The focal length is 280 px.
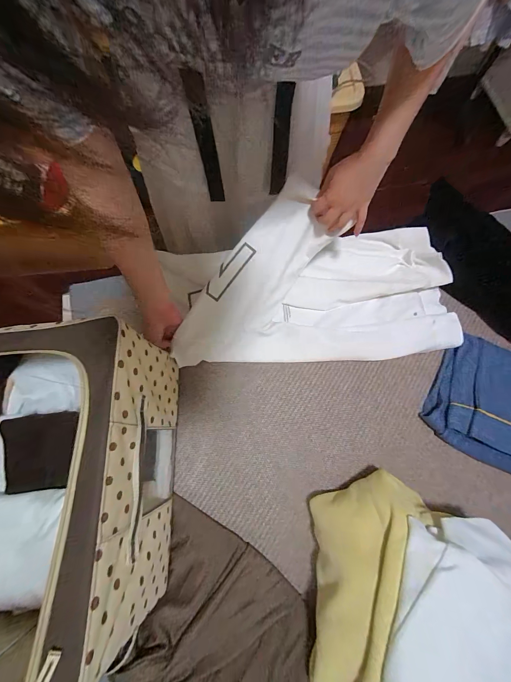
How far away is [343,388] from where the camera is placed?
58.8 cm

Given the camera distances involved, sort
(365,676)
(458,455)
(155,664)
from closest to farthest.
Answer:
1. (365,676)
2. (155,664)
3. (458,455)

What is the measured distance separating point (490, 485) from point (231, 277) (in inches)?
25.22

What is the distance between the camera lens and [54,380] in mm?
507

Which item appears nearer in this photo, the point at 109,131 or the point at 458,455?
the point at 109,131

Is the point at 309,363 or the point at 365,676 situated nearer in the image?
the point at 365,676

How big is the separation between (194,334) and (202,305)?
0.059 metres

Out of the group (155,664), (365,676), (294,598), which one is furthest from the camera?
(294,598)

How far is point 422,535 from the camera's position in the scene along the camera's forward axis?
41.1 centimetres

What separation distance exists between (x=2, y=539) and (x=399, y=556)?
0.593 m

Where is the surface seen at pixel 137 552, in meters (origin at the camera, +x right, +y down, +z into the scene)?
(-0.146, 0.262, 0.351)

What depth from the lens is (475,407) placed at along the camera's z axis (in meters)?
0.550

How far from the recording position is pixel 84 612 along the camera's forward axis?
270mm

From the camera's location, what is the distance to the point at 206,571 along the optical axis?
46.3 cm

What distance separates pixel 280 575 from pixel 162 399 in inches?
14.21

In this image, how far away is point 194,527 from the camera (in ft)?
1.618

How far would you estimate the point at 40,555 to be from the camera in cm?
43.4

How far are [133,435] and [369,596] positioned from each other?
1.282 feet

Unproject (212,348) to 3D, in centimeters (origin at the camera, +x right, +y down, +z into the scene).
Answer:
(-8.6, 1.6, 56.3)

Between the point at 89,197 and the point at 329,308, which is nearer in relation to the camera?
the point at 89,197

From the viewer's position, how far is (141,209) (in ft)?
1.570

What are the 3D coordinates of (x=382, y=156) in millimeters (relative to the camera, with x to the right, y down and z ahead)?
(186, -269, 413)

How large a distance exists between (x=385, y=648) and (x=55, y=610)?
387mm
